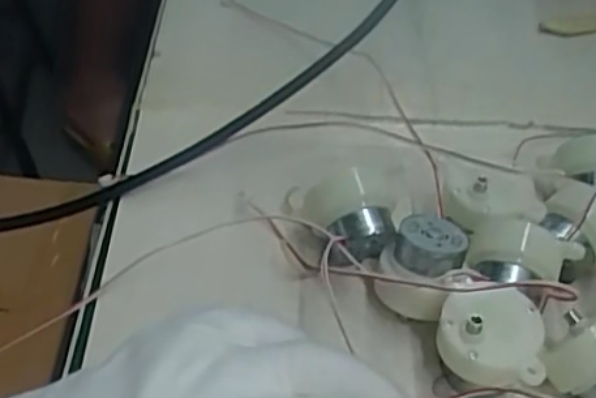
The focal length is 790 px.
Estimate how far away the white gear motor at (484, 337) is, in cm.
25.0
